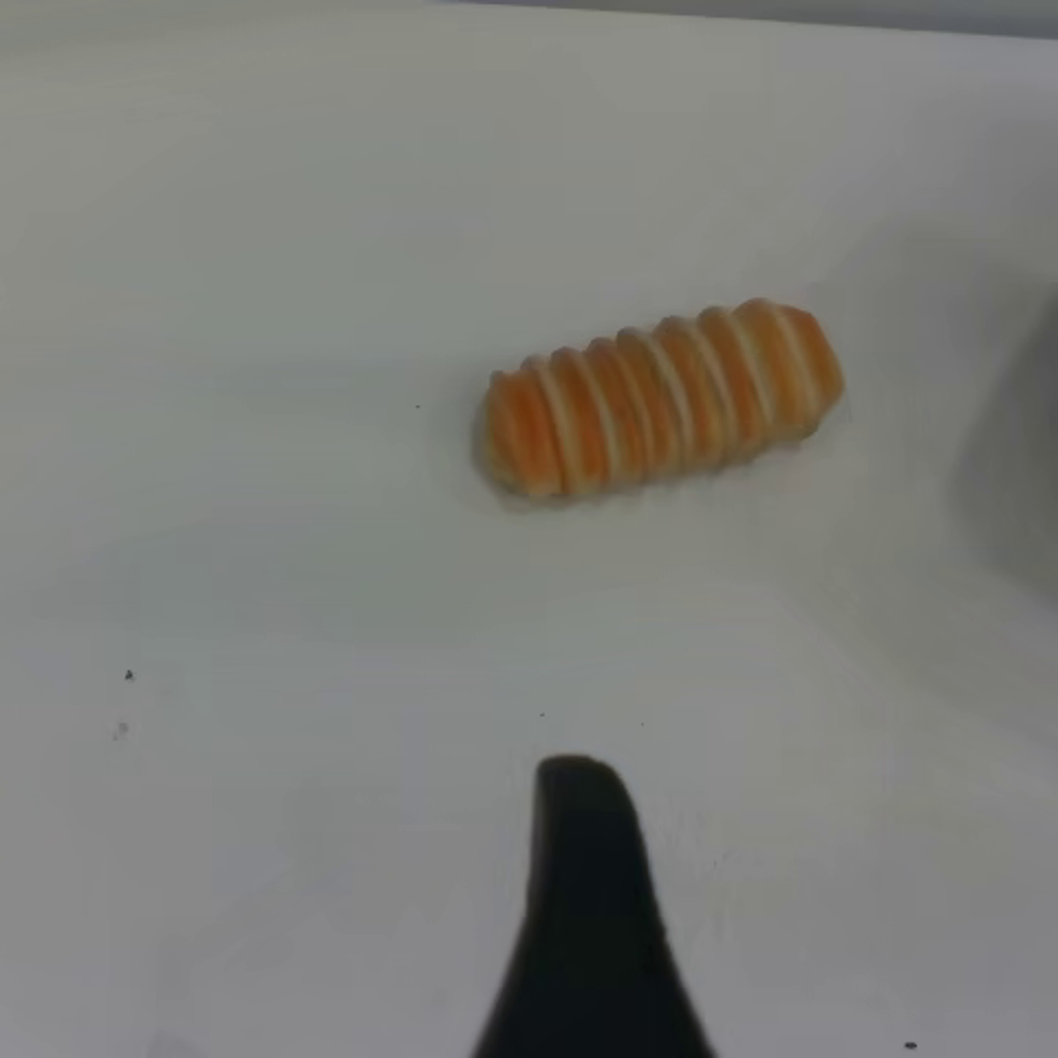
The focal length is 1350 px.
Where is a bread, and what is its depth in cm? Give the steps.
Position in the image: (693, 395)
Endpoints: (481, 439), (836, 360)
Apparent span = sqrt((836 - 481)^2 + (439 - 360)^2) = 364 px
True span ≈ 14.6 cm
Depth = focal length * true span / apparent span = 1350 * 14.6 / 364 = 54.1 cm
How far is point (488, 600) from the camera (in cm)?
52.1
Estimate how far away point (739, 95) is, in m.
0.645
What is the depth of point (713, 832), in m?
0.483
